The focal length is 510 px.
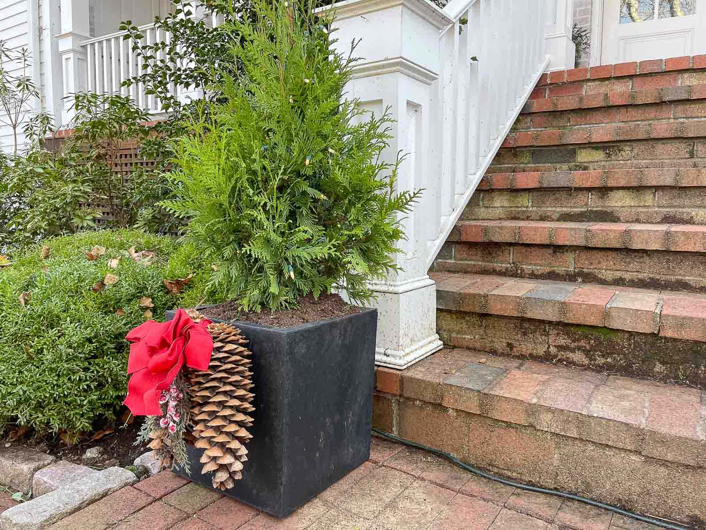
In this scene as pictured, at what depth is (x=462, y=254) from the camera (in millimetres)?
2561

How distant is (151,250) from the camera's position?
2.59m

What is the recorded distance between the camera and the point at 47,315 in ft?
6.02

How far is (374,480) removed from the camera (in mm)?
1591

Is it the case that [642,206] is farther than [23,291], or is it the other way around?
[642,206]

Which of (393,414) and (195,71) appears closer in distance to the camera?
(393,414)

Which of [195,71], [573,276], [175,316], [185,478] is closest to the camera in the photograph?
[175,316]

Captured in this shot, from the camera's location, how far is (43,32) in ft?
23.2

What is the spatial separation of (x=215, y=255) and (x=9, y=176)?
3340mm

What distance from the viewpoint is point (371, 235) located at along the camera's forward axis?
154cm

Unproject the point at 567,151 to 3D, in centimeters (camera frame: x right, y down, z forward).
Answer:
(126, -67, 299)

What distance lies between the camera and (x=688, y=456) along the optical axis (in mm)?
1347

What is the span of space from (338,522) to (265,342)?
1.73 feet

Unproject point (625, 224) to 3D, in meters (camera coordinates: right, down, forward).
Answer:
(1.28, -0.19, 2.39)

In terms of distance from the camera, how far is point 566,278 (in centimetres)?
231

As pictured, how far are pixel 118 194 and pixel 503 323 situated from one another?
2.99m

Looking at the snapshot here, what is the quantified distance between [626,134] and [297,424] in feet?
8.09

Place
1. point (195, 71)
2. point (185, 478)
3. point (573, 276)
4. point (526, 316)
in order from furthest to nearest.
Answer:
point (195, 71)
point (573, 276)
point (526, 316)
point (185, 478)

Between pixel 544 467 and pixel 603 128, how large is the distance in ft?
7.00

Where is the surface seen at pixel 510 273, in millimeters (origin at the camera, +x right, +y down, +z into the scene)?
(753, 39, 2432)

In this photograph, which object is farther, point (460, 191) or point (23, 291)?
point (460, 191)

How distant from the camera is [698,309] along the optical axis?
69.4 inches

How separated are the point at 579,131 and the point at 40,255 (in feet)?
9.81
